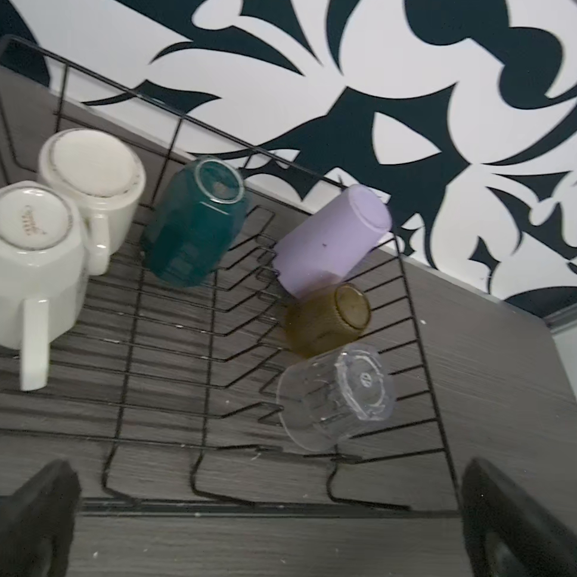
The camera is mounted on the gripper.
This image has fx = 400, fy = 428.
Question: If the left and right halves of the photo were swapped, would the cream mug at column 90, row 182 end up in the right half? Answer in JSON.
Answer: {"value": "yes"}

Question: For an observer way out past the teal mug at column 194, row 223 and the white mug at column 22, row 267, facing the camera, which would be the foreground object, the teal mug at column 194, row 223 or the white mug at column 22, row 267? Answer in JSON.
Answer: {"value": "the teal mug"}

Question: After a top-bottom mirror of this image, would the white mug at column 22, row 267 sit in the left or right half? Answer in JSON.
Answer: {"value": "left"}

Question: Which way in the image would the white mug at column 22, row 267 need to slide to cover the teal mug at column 194, row 223, left or right? Answer in JSON.
Answer: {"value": "right"}

Question: Sweeping across the picture rightward, which of the teal mug at column 194, row 223 or the cream mug at column 90, row 182 gets touched last? Answer in JSON.
Answer: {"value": "the teal mug"}

